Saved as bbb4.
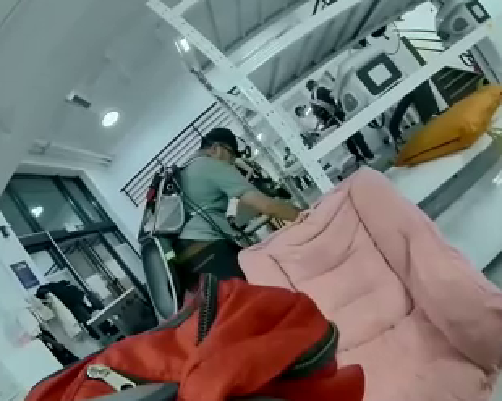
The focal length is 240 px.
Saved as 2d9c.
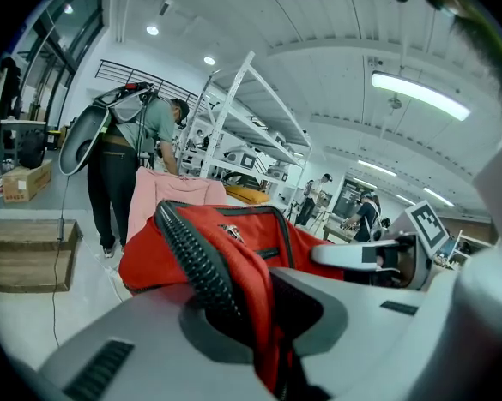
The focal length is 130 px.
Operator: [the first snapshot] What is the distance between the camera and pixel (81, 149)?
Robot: 5.68 m
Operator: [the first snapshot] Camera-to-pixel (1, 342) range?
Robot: 1.35 m
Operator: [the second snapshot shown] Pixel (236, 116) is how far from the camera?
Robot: 0.90 m
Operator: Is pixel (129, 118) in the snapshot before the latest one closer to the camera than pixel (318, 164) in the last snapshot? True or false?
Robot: False
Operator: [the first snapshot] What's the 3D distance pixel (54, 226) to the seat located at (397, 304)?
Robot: 5.47 m
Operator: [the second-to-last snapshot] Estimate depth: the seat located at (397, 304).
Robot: 0.71 m
